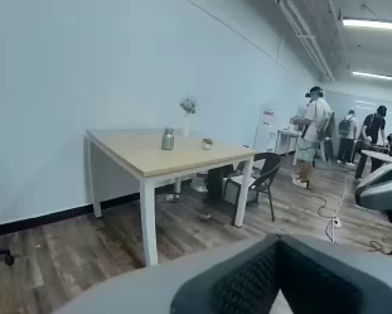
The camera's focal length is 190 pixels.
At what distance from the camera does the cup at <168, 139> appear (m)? 1.32 m
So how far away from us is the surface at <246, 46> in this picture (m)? 2.78 m
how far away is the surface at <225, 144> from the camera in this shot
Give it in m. 1.73 m
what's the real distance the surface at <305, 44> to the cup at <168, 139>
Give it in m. 4.28 m
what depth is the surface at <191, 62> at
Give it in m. 2.23 m
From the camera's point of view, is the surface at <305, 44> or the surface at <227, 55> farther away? the surface at <305, 44>
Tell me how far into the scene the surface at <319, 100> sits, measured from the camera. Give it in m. 2.45 m
